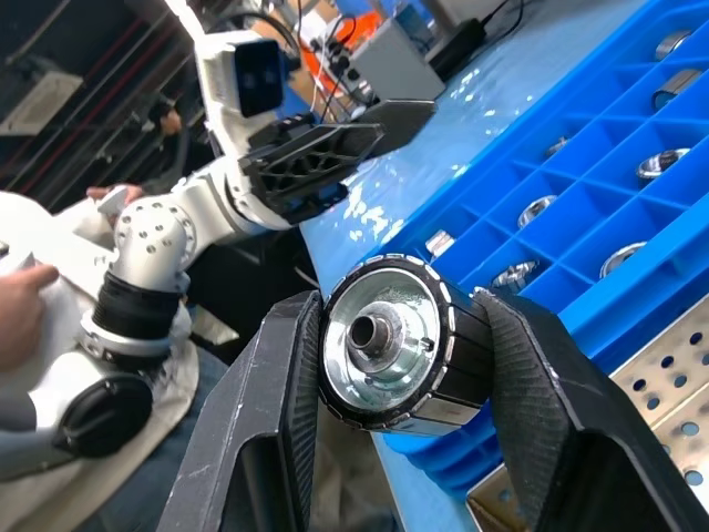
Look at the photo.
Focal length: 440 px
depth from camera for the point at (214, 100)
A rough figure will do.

24 cm

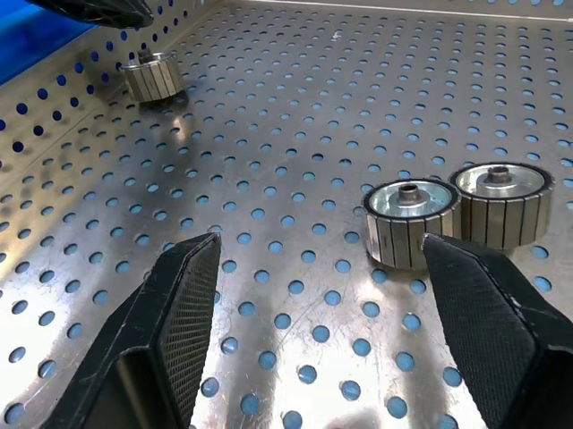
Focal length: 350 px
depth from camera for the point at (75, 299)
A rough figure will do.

15 cm

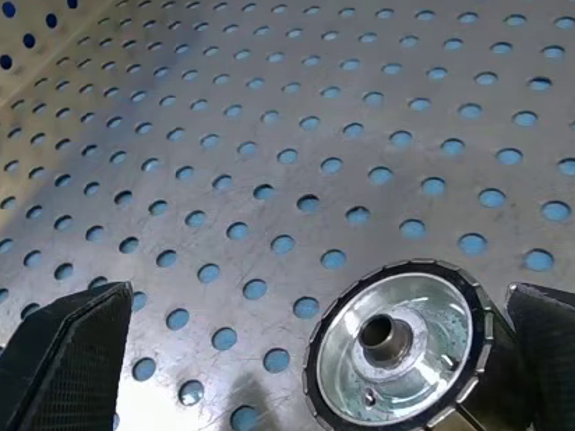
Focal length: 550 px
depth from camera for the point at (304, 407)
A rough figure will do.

12 cm

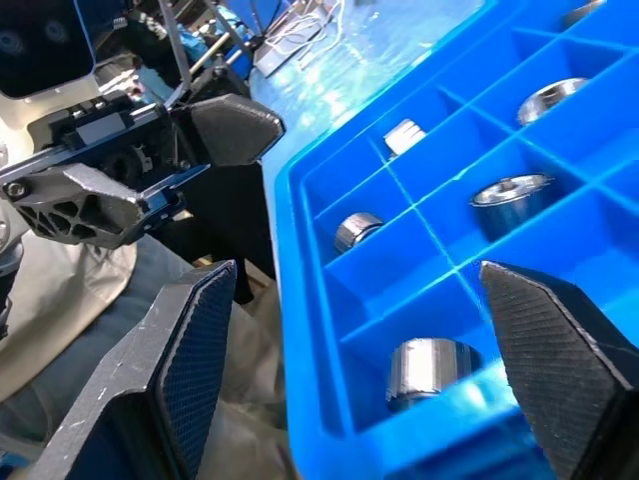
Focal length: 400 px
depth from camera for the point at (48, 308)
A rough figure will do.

54 cm

